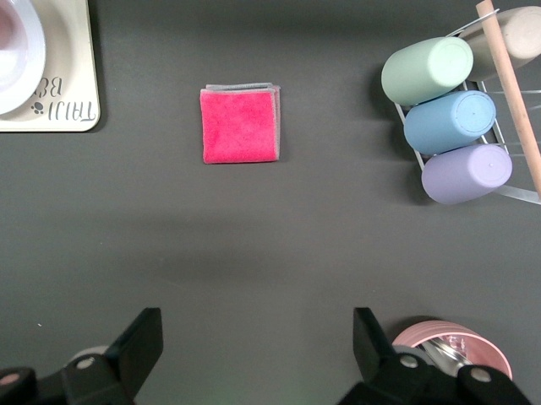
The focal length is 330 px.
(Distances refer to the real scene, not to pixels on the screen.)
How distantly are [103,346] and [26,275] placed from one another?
194mm

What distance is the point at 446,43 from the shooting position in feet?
1.178

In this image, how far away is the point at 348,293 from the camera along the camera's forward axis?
58.2 centimetres

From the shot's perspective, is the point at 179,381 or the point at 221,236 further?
the point at 179,381

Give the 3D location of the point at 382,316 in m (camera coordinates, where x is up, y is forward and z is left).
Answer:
(-0.205, 0.588, -0.197)

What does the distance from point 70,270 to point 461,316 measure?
713 mm

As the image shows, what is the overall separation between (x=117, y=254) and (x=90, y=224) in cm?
7.0

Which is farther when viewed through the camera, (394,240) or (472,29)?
(394,240)

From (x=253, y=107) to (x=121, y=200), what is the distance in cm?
27.8

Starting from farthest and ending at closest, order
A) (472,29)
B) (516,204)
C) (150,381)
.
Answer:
(150,381)
(516,204)
(472,29)

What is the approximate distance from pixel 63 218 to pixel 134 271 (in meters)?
0.154

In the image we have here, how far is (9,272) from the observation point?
60.1cm

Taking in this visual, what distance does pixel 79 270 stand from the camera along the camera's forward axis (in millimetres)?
595

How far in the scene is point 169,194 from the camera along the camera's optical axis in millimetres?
558

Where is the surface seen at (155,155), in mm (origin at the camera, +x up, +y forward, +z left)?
(80, 545, 197)

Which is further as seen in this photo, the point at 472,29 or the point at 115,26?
the point at 115,26

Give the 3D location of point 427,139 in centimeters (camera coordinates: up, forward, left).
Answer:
(8.4, 42.5, -20.1)

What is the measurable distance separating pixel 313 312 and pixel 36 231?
1.702ft

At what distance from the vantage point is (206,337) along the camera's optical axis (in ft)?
2.006

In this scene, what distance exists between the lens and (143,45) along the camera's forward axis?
0.509 meters

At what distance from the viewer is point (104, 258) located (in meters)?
0.588

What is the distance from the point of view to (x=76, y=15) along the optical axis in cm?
50.2

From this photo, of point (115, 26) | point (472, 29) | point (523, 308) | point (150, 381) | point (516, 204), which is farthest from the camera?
point (150, 381)
